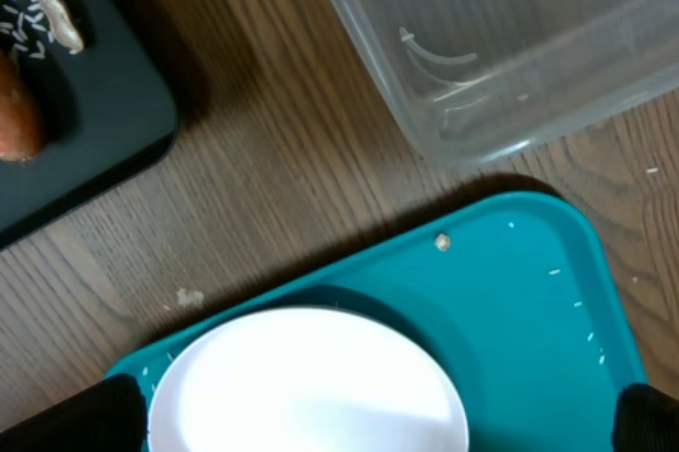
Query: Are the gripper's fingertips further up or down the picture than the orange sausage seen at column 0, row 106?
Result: down
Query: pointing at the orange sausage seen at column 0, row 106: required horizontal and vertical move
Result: left by 170 mm, then up by 26 mm
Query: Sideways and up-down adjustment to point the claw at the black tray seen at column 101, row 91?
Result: left by 137 mm, then up by 27 mm
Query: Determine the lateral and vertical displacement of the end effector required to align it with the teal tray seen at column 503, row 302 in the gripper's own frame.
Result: right by 70 mm, then down by 90 mm
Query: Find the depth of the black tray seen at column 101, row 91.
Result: 239 mm
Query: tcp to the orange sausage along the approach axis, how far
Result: 148 mm
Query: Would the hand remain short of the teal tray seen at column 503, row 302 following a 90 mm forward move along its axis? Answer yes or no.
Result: yes
